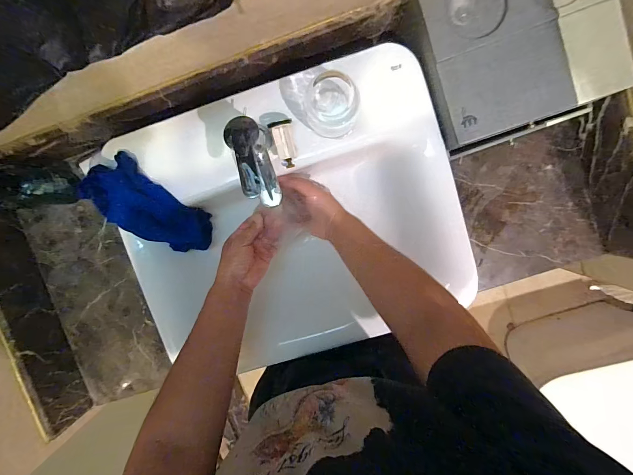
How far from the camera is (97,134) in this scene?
1.967ft

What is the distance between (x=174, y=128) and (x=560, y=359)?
57.91 inches

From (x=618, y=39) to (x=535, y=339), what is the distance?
1145 mm

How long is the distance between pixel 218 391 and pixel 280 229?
246mm

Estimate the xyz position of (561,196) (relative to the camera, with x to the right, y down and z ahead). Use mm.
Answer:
(447, -75, 572)

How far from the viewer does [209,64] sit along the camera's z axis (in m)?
0.471

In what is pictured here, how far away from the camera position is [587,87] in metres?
0.433

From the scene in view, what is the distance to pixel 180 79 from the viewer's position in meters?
0.483

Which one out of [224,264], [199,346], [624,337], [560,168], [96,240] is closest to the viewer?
[199,346]

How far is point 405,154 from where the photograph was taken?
20.08 inches

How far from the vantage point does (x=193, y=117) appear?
49.0 centimetres

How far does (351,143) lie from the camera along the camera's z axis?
506mm

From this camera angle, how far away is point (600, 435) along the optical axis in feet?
3.671

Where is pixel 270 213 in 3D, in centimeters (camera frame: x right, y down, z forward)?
(-7.2, -3.8, 49.3)

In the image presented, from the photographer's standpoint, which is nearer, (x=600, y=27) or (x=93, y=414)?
(x=600, y=27)

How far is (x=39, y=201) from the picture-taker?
622 mm

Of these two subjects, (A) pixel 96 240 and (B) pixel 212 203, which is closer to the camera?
(B) pixel 212 203

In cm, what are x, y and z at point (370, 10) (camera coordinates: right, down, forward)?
(8.0, -33.6, 46.4)

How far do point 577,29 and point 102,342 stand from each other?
3.169 ft

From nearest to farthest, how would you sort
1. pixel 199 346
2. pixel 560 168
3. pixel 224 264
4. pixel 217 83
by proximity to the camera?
pixel 199 346 → pixel 224 264 → pixel 217 83 → pixel 560 168

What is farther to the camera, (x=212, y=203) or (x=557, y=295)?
(x=557, y=295)

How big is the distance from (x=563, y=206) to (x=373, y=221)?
13.60 inches

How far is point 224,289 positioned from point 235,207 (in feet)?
0.623
